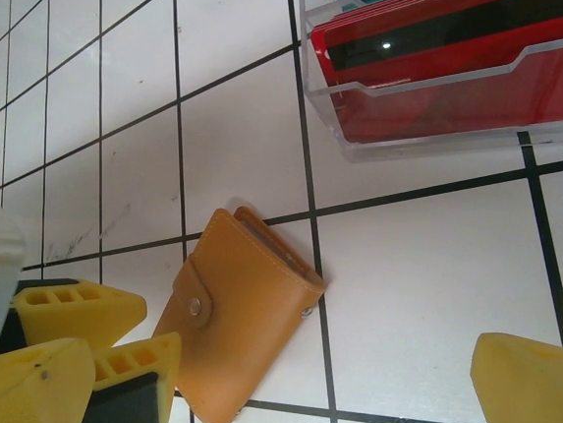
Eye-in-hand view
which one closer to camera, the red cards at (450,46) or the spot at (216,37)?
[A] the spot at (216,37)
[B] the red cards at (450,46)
B
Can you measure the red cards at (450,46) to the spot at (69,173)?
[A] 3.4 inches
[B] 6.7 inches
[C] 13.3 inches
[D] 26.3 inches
C
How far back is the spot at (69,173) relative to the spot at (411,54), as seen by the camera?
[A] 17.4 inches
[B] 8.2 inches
B
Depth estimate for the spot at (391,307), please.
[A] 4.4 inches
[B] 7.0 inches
B
